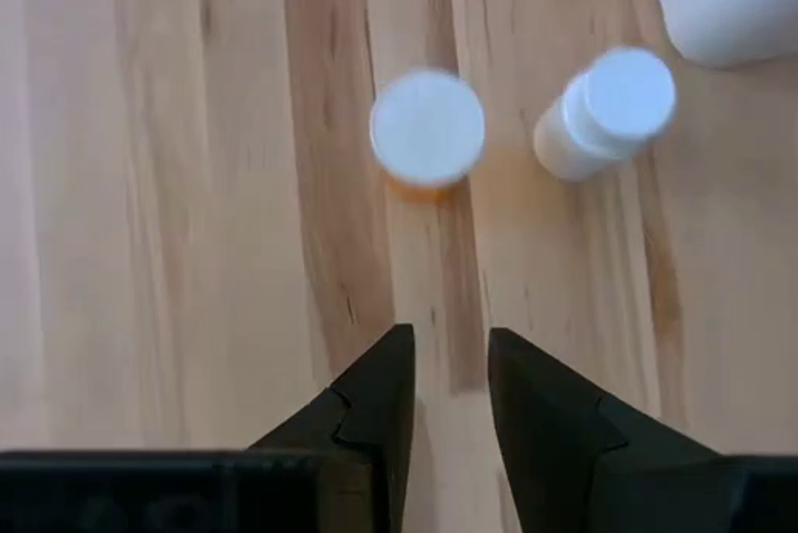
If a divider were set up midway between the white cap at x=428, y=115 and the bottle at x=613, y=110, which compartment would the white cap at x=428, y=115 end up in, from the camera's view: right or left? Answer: Left
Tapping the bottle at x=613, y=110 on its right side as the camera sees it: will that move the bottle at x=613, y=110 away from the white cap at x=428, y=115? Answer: No
